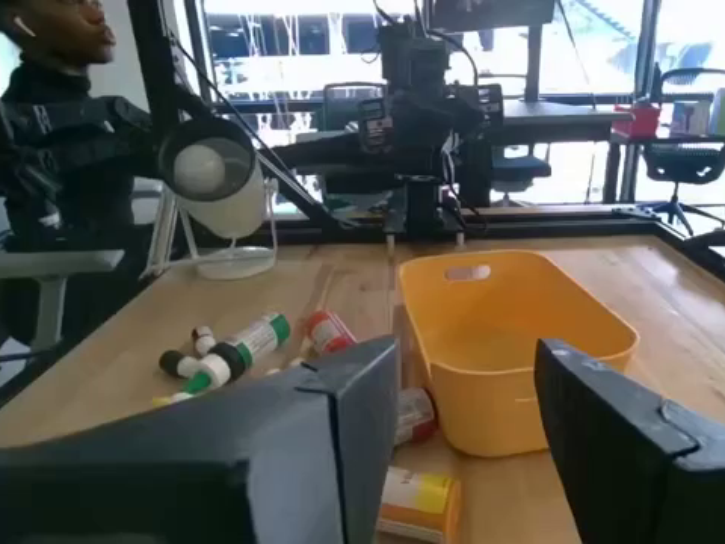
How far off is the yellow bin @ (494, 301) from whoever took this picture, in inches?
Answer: ~19.4 in
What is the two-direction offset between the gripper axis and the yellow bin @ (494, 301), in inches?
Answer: right 2.2 in, then down 5.7 in
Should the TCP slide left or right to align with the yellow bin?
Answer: right
